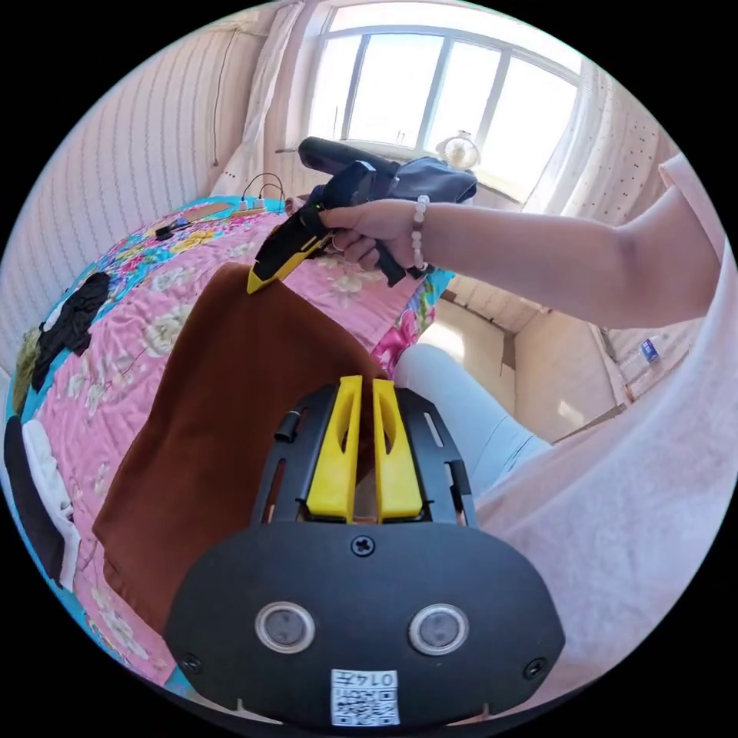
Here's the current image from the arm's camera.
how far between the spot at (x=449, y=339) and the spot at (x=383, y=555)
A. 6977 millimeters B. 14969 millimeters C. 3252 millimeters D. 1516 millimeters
D.
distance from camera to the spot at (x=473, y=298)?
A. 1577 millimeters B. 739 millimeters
A.
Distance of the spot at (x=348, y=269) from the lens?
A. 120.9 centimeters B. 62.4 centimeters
B.
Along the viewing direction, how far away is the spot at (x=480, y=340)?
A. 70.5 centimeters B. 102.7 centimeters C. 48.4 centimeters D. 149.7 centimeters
D.
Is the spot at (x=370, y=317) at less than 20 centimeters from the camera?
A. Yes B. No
B.
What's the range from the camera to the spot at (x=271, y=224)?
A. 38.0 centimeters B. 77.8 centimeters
B.
